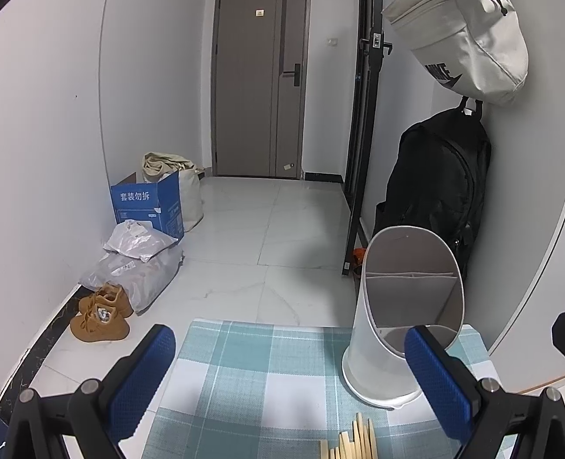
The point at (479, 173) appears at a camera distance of 36.1 centimeters.
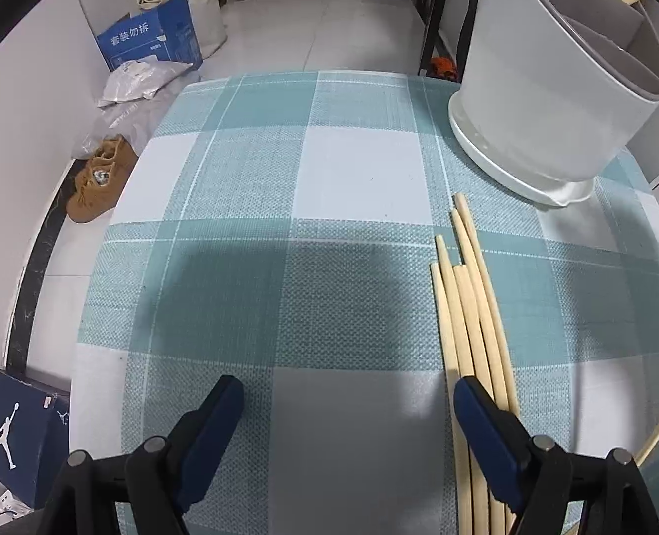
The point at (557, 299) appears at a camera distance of 12.8 centimeters.
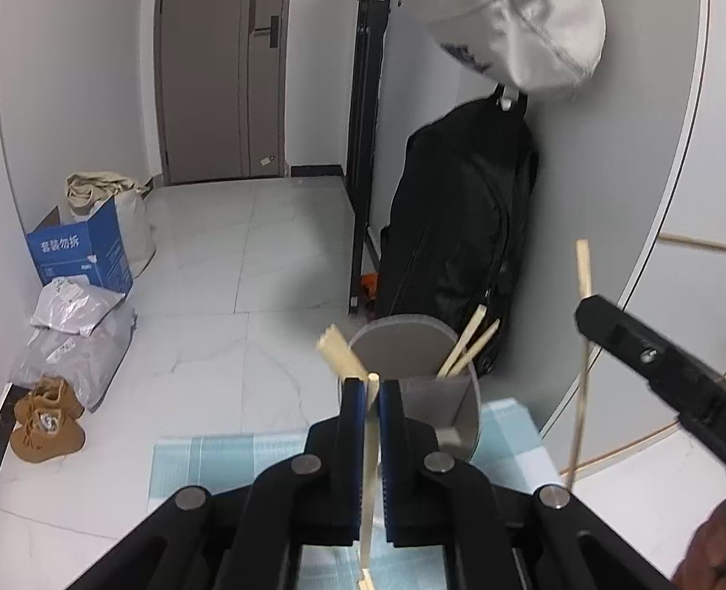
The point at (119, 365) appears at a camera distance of 94.4 centimeters.
